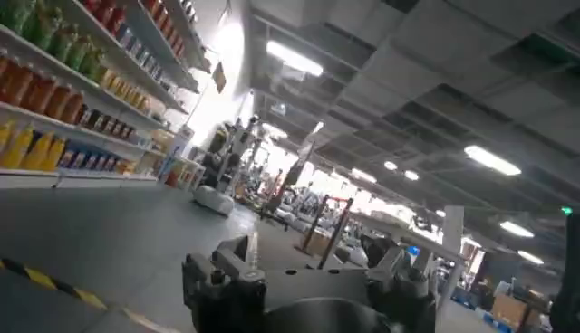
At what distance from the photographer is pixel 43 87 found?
171.6 centimetres

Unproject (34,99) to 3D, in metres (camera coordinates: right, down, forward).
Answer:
(-1.489, -0.422, 1.708)

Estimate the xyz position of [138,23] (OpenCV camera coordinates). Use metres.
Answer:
(-1.326, -1.266, 2.535)

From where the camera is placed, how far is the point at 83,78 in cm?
194.6

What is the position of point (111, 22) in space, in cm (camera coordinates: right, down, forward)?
(-125.2, -103.5, 204.4)

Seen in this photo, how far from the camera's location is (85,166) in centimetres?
251.2

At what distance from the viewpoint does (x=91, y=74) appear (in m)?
2.027

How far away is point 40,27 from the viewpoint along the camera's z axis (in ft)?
5.019

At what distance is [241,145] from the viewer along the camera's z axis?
5440 millimetres

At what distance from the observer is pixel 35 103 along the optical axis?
5.622ft

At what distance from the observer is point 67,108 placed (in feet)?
6.431

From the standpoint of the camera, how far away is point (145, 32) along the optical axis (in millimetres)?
2692
